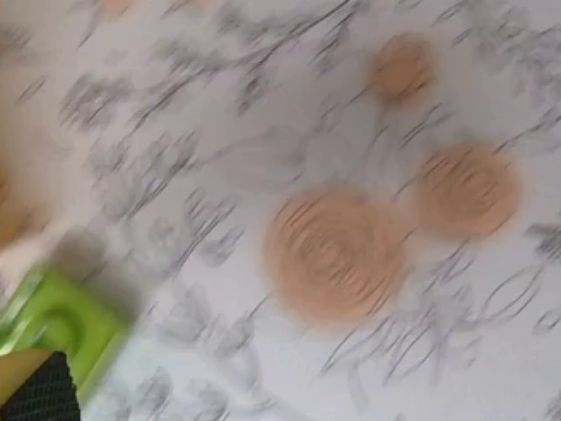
What's the camera depth reading for the loose lime lego?
(A) 4.1 in
(B) 7.2 in
(C) 2.4 in
-> B
What lateral offset do the fingertips have to make up to be aligned with the loose lime lego?
(A) 2.9 in to the right
(B) 2.9 in to the left
-> B
